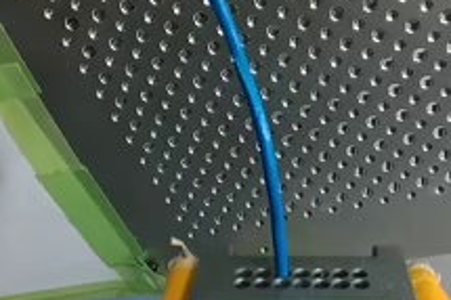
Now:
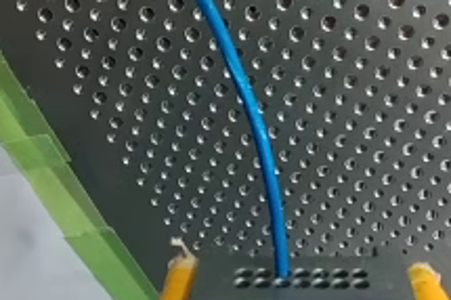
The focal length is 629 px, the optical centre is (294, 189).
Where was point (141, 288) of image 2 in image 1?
[115, 230]
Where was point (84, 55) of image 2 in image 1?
out of view
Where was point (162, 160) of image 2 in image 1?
[138, 95]
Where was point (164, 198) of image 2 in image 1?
[140, 136]
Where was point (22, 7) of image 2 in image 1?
out of view
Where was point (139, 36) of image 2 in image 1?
out of view
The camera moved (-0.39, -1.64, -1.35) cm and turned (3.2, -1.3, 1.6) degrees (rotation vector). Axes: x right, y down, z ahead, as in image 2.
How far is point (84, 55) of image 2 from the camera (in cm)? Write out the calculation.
In image 1: out of view, so can't triangulate
Estimated depth ≈ 39.7 cm
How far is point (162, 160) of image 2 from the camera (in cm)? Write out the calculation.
In image 1: (138, 95)
Lens distortion: small
Corrected for the turn = (138, 95) rotated by (-3.2, 1.3, -1.6) degrees = (152, 135)
Disparity in y = 135 - 160 = -25 px
Pixels from centre = 135 - 189 = -54 px
Depth = (focal length × move down - pixels from centre × move ahead) / disparity = (629 × (-1.64) - (-54) × (-1.35)) / (-25) = (-1031.56 - 72.9) / (-25) = -1104.46 / (-25) = 44.2 cm
